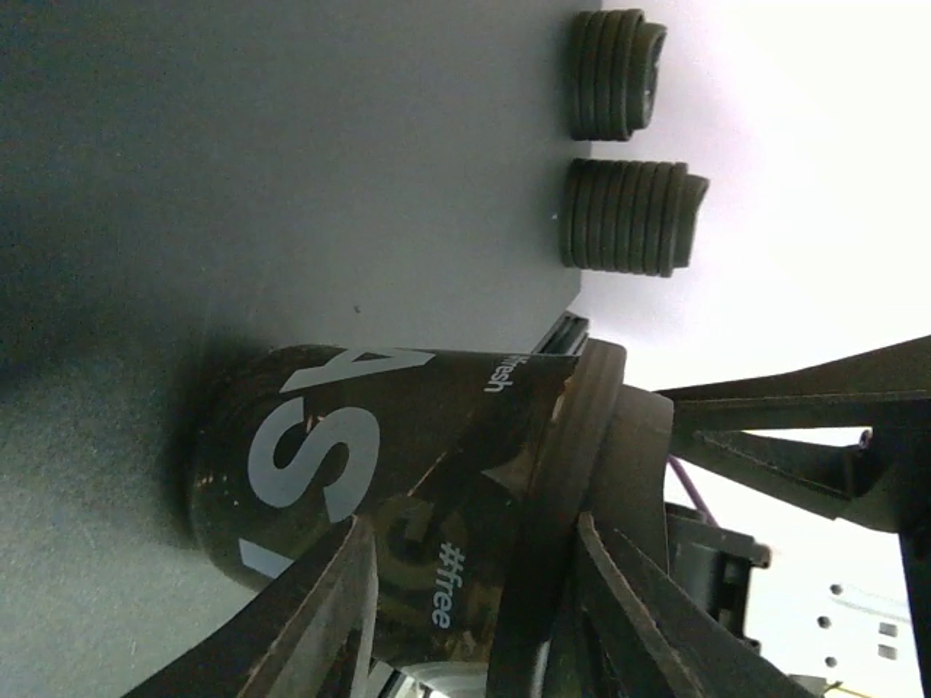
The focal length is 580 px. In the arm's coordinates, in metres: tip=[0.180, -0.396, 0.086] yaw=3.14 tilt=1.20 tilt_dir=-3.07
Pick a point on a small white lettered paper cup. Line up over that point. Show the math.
Small white lettered paper cup: pixel (313, 451)
Spot straight below the gripper: (406, 533)
Gap right in the image ≈ 0.011 m, after correcting for the viewing angle (in raw pixels, the point is left of the landing spot)
Gap up in the image ≈ 0.004 m
Image right, in the arm's axes = (cos(yaw), sin(yaw)) = (cos(3.14), sin(3.14)) = (-1.000, 0.002)
Image up, in the arm's axes = (-sin(yaw), cos(yaw)) = (-0.002, -1.000)
Move = gap right * image right + gap up * image up = 0.011 * (-1.000, 0.002) + 0.004 * (-0.002, -1.000) = (-0.011, -0.004) m
Goal = tip + move = (0.180, -0.396) + (-0.011, -0.004) = (0.169, -0.400) m
Length of the move = sqrt((-0.011)^2 + (-0.004)^2) = 0.012 m
Lined up before the move (within 0.02 m)? 0.012 < 0.02, so yes
